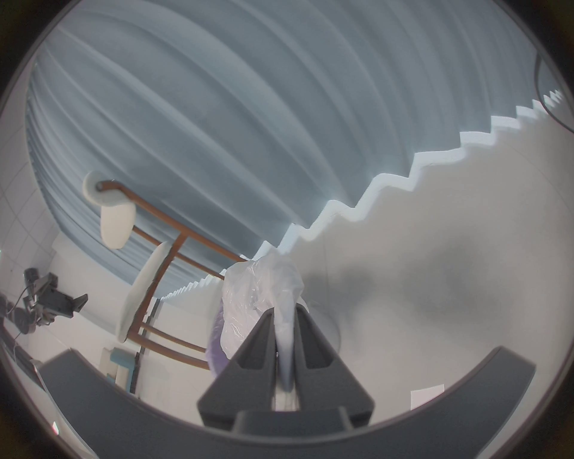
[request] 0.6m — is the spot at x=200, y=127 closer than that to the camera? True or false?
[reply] True
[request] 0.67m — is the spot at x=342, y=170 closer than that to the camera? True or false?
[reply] True
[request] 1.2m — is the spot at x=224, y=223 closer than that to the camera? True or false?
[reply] True
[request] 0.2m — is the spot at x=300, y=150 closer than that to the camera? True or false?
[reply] False
